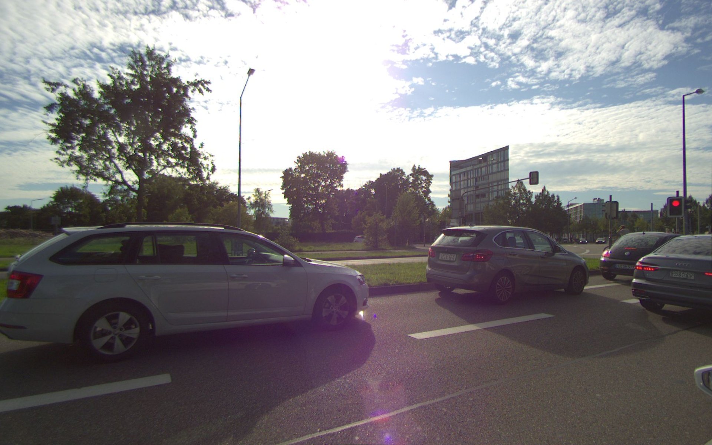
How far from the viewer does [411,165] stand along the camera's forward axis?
77.9 metres

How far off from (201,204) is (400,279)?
7942 centimetres

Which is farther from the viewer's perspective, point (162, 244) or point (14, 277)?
point (162, 244)

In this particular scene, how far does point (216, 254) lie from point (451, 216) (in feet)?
99.9

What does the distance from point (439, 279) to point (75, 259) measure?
621 cm

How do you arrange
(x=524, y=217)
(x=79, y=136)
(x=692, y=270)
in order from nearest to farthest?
(x=692, y=270), (x=79, y=136), (x=524, y=217)

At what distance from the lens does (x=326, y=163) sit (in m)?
77.9

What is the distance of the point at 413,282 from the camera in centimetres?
893

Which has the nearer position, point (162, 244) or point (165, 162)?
point (162, 244)

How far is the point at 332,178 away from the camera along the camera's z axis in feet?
254

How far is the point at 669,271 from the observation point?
6.29 metres

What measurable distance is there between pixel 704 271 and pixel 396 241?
35.8m

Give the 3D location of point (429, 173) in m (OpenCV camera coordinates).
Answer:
(14.97, -10.39, 76.73)

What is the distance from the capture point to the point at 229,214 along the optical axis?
256ft

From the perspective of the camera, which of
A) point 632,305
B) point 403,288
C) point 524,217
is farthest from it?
point 524,217

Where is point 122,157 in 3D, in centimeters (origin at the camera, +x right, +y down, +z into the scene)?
(-1222, -336, 1892)

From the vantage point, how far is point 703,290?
5.84 meters

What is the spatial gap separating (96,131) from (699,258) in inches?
944

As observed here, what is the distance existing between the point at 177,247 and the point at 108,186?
20.5 m

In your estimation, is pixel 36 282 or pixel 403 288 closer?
pixel 36 282

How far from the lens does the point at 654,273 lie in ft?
20.9

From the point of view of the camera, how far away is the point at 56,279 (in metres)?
3.73

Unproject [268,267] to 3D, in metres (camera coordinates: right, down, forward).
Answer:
(-1.19, 0.54, 4.83)
